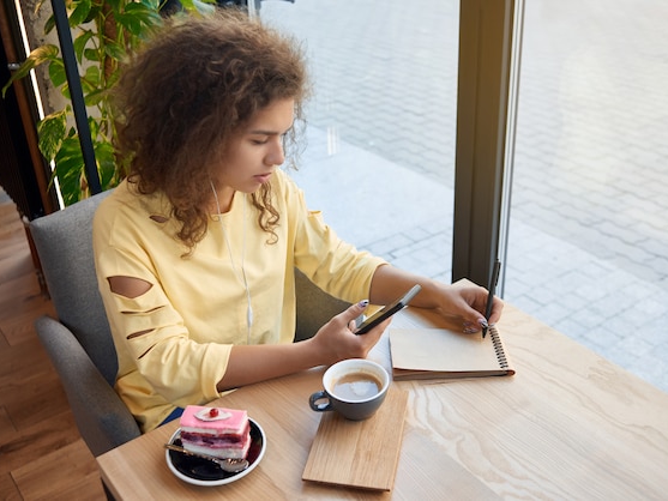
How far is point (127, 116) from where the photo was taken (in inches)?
51.8

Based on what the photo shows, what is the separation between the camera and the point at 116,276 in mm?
1228

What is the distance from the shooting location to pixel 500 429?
3.54 ft

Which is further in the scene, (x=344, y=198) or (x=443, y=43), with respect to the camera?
(x=344, y=198)

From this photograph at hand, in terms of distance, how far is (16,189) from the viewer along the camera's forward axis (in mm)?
3032

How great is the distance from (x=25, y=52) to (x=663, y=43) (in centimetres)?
219

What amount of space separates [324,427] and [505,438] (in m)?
0.26

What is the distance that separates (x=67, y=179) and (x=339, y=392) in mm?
1387

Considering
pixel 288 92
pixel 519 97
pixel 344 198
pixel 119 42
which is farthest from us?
pixel 344 198

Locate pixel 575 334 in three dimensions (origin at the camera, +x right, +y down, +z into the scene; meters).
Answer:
(0.60, 0.21, 1.84)

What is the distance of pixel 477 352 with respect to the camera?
1229 millimetres

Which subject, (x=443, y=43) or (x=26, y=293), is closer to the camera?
(x=443, y=43)

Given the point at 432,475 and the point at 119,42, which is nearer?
the point at 432,475

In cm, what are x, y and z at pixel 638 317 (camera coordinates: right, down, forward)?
(70, 15, 172)

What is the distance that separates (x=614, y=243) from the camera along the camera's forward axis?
1.71 meters

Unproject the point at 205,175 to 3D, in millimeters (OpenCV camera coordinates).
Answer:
(-218, -127, 1256)

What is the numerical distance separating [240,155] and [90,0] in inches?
43.6

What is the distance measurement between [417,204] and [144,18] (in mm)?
990

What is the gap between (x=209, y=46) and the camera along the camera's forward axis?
4.00 feet

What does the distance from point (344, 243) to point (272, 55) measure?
0.45m

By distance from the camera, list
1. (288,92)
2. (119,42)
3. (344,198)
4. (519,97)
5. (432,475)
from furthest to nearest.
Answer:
(344,198) > (119,42) > (519,97) > (288,92) > (432,475)

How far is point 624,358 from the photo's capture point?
5.71ft

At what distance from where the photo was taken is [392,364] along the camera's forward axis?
3.95ft
